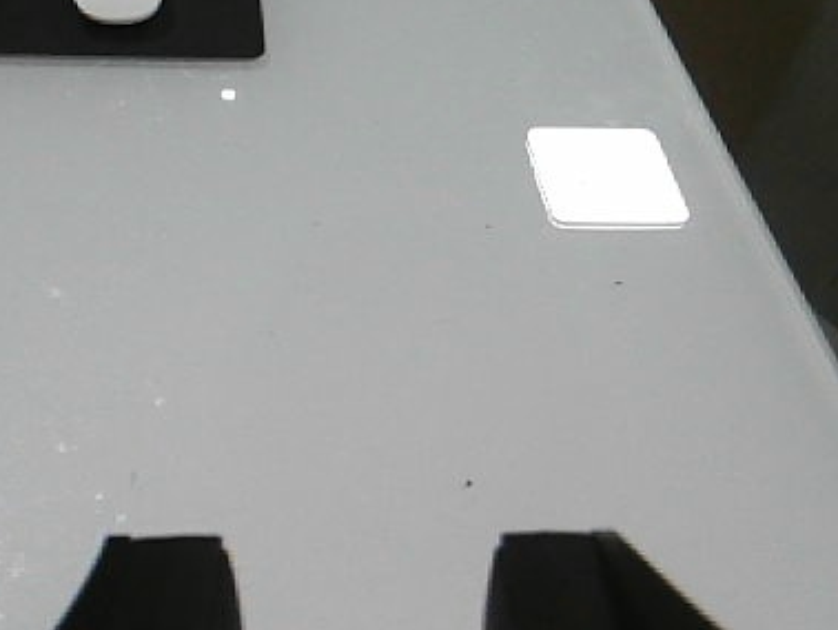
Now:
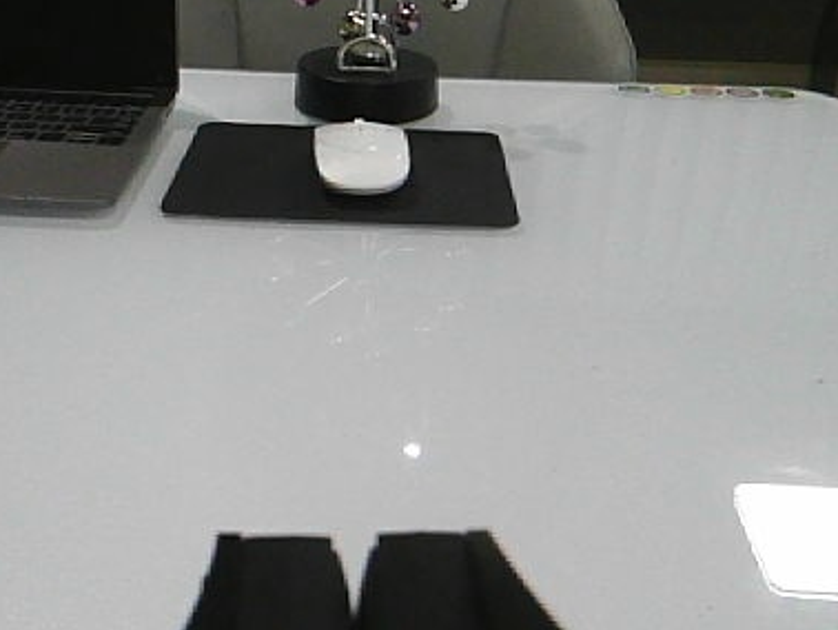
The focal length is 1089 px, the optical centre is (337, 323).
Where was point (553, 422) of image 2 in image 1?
[279, 281]
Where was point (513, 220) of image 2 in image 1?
[260, 48]
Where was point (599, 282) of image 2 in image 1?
[331, 121]
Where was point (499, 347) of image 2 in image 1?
[241, 202]
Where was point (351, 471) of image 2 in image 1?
[114, 343]
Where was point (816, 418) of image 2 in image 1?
[483, 260]
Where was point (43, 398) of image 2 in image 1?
out of view
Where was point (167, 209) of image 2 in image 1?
out of view
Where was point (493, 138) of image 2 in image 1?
out of view
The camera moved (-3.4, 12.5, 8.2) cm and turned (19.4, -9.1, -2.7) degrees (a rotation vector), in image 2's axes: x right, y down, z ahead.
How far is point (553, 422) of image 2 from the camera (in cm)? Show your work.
Same point in image 1: (279, 281)
Lens distortion: small
Corrected for the turn = (279, 281) rotated by (-19.4, 9.1, 2.7) degrees = (448, 663)
Parallax in y = 663 − 422 = 241 px
Pixels from centre = 663 − 323 = 340 px
Depth = (focal length × move down − pixels from centre × move ahead) ÷ parallax = (1089 × 12.5 − 340 × 8.2) ÷ 241 = (13612.5 − 2788) ÷ 241 = 10824.5 ÷ 241 = 44.9 cm
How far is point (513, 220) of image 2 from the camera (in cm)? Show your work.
Same point in image 1: (260, 48)
Lens distortion: small
Corrected for the turn = (260, 48) rotated by (-19.4, 9.1, 2.7) degrees = (439, 424)
Parallax in y = 424 − 220 = 204 px
Pixels from centre = 424 − 323 = 101 px
Depth = (focal length × move down − pixels from centre × move ahead) ÷ parallax = (1089 × 12.5 − 101 × 8.2) ÷ 204 = (13612.5 − 828.2) ÷ 204 = 12784.3 ÷ 204 = 62.7 cm
